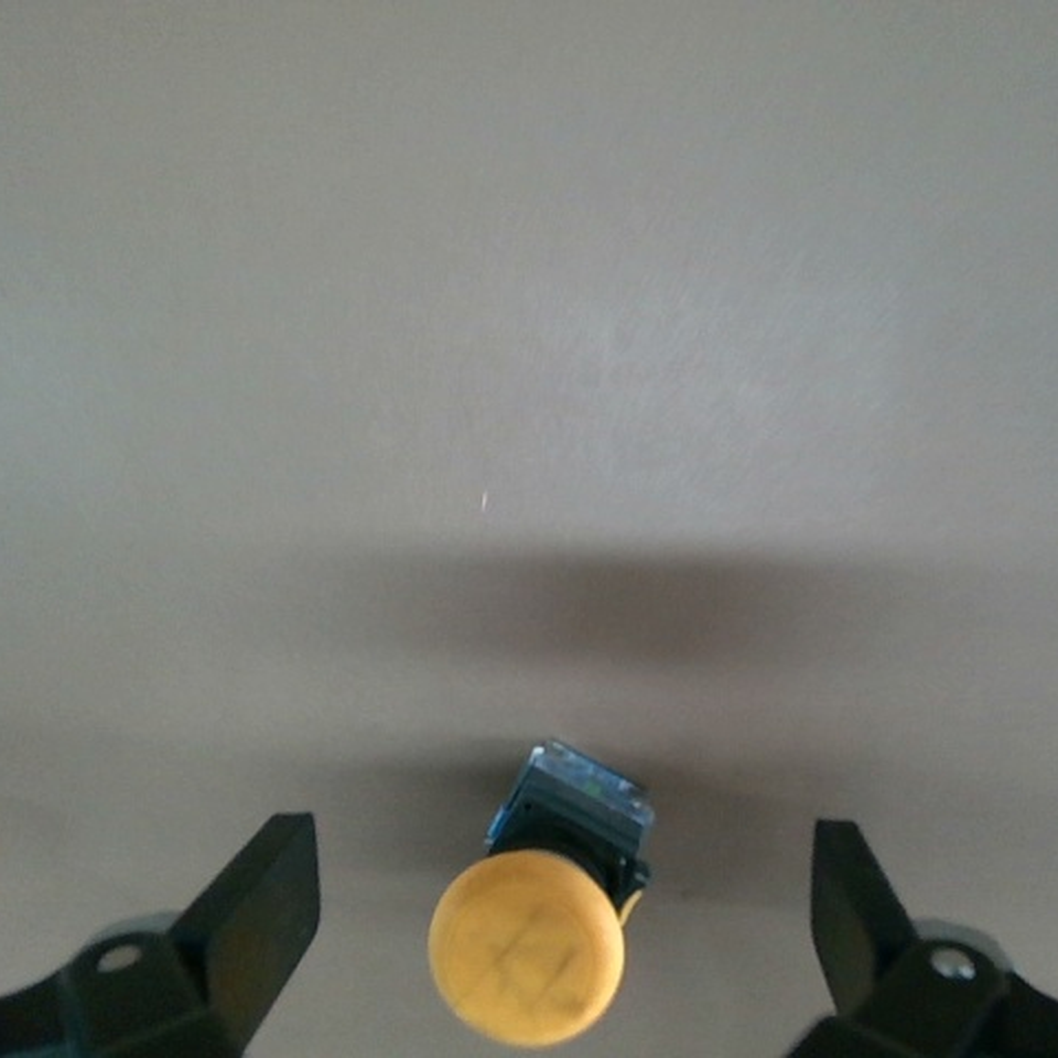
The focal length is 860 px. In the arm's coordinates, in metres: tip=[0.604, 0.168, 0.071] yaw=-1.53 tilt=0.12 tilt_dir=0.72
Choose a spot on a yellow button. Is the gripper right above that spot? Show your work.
Yellow button: pixel (532, 951)
Where the gripper would land: (607, 739)
Gap right in the image: about -0.007 m
Gap up in the image: about -0.018 m
Image right, in the arm's axes = (cos(yaw), sin(yaw)) = (cos(-1.53), sin(-1.53)) = (0.041, -0.999)
Image up, in the arm's axes = (-sin(yaw), cos(yaw)) = (0.999, 0.041)
Move = gap right * image right + gap up * image up = -0.007 * (0.041, -0.999) + (-0.018) * (0.999, 0.041) = (-0.018, 0.006) m
New position = tip + move = (0.604, 0.168) + (-0.018, 0.006) = (0.586, 0.174) m
Length of the move = sqrt((-0.018)^2 + 0.006^2) = 0.019 m
Lined up (within 0.02 m)? 0.019 < 0.02, so yes
